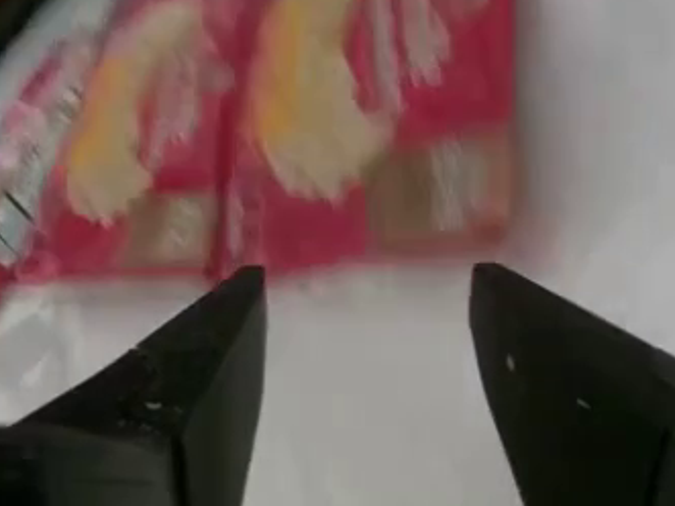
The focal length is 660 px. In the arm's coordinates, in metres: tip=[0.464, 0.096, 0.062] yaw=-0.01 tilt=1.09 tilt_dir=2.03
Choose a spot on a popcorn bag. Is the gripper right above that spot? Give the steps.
Popcorn bag: pixel (374, 166)
Going straight down, the gripper lands at: (527, 367)
Gap right in the image: about -0.030 m
Gap up in the image: about 0.059 m
Image right, in the arm's axes = (cos(yaw), sin(yaw)) = (cos(-0.01), sin(-0.01)) = (1.000, -0.010)
Image up, in the arm's axes = (-sin(yaw), cos(yaw)) = (0.010, 1.000)
Move = gap right * image right + gap up * image up = -0.030 * (1.000, -0.010) + 0.059 * (0.010, 1.000) = (-0.029, 0.059) m
Target = tip + move = (0.464, 0.096) + (-0.029, 0.059) = (0.435, 0.155) m
Distance to move = sqrt((-0.029)^2 + 0.059^2) = 0.066 m
Lined up (within 0.02 m)? 0.066 >= 0.02, so no
